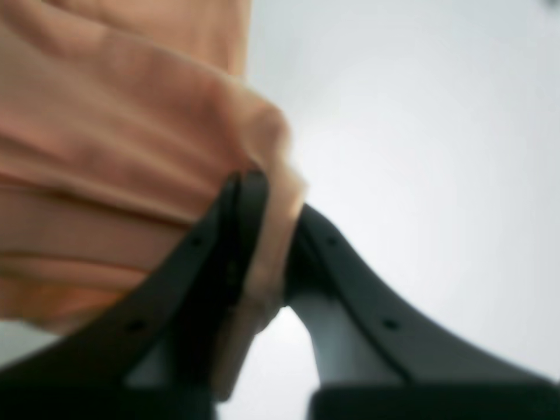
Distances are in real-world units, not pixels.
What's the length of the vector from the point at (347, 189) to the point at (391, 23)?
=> ~6.7 inches
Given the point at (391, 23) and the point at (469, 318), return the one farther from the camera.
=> the point at (469, 318)
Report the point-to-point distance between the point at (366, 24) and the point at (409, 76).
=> ~2.6 inches
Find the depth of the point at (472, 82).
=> ~14.0 inches
